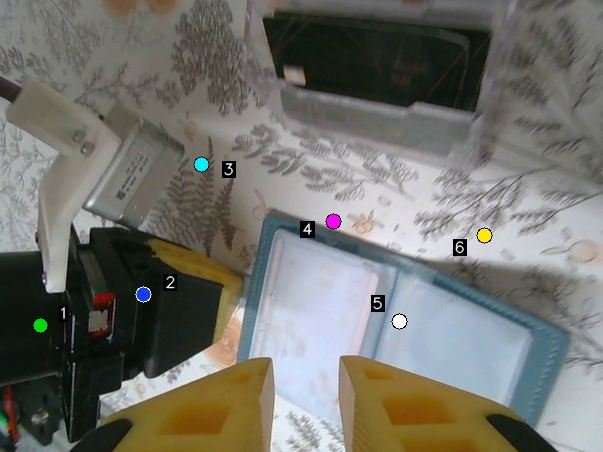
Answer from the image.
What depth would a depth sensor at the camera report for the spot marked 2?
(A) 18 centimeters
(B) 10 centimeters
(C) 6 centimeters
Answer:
(A) 18 centimeters
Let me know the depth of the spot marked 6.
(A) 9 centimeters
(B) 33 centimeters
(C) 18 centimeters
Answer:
(C) 18 centimeters
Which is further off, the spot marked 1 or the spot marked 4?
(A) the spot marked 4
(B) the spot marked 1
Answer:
(A) the spot marked 4
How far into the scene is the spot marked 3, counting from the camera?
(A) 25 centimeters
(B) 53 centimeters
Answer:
(A) 25 centimeters
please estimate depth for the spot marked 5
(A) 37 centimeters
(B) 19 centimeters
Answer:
(B) 19 centimeters
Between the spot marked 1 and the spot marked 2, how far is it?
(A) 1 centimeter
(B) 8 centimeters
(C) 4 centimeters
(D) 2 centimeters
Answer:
(C) 4 centimeters
